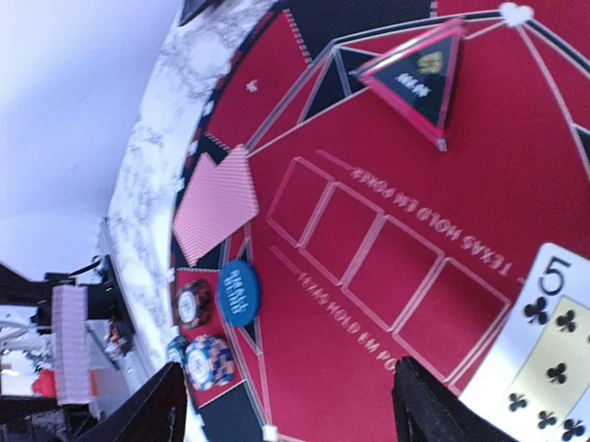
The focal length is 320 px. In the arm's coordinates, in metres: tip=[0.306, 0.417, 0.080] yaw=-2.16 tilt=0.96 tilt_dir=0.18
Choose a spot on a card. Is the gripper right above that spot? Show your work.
Card: at (531, 381)
Going straight down, the gripper lands at: (388, 342)
Gap right in the picture ≈ 0.070 m
Gap up in the picture ≈ -0.015 m
Picture right, in the arm's axes = (cos(yaw), sin(yaw)) = (cos(-2.16), sin(-2.16)) = (-0.556, -0.831)
Picture up, in the arm's axes = (-sin(yaw), cos(yaw)) = (0.831, -0.556)
Move = gap right · picture right + gap up · picture up = 0.070 · (-0.556, -0.831) + (-0.015) · (0.831, -0.556) = (-0.051, -0.050) m
New position = tip + move = (0.306, 0.417) + (-0.051, -0.050) = (0.255, 0.367) m
Length of the move = √((-0.051)² + (-0.050)²) = 0.071 m
Lined up (within 0.02 m)? 0.071 ≥ 0.02, so no
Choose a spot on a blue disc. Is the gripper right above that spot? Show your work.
Blue disc: at (238, 281)
Going straight down, the gripper lands at: (388, 342)
Gap right in the picture ≈ -0.114 m
Gap up in the picture ≈ 0.030 m
Picture right, in the arm's axes = (cos(yaw), sin(yaw)) = (cos(-2.16), sin(-2.16)) = (-0.556, -0.831)
Picture up, in the arm's axes = (-sin(yaw), cos(yaw)) = (0.831, -0.556)
Move = gap right · picture right + gap up · picture up = -0.114 · (-0.556, -0.831) + 0.030 · (0.831, -0.556) = (0.088, 0.078) m
New position = tip + move = (0.306, 0.417) + (0.088, 0.078) = (0.394, 0.495) m
Length of the move = √(0.088² + 0.078²) = 0.118 m
Lined up (within 0.02 m)? 0.118 ≥ 0.02, so no
